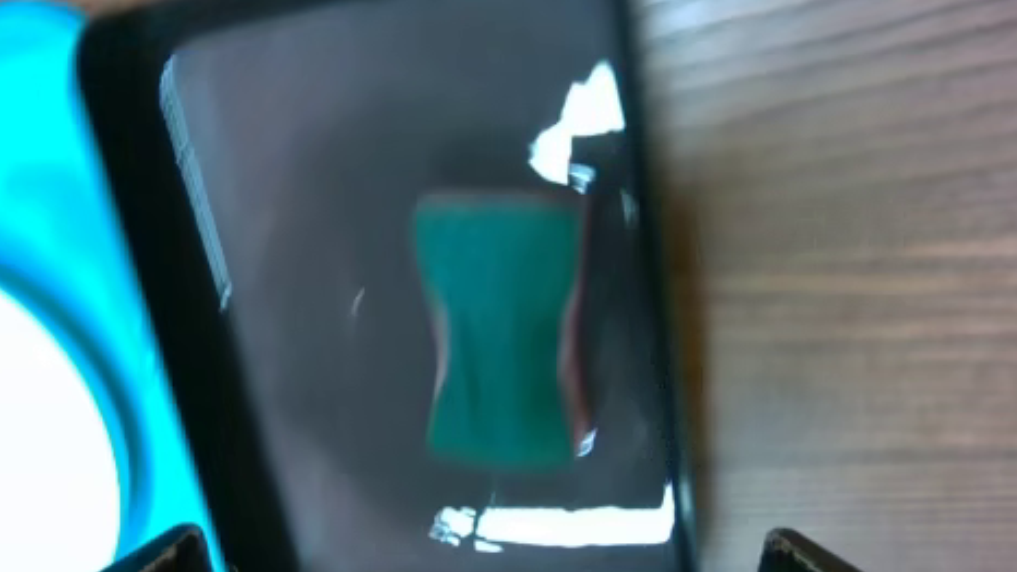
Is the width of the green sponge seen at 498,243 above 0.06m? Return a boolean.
False

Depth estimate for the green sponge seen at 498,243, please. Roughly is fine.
It's 23cm away.

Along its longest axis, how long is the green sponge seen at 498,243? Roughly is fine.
Estimated 10cm.

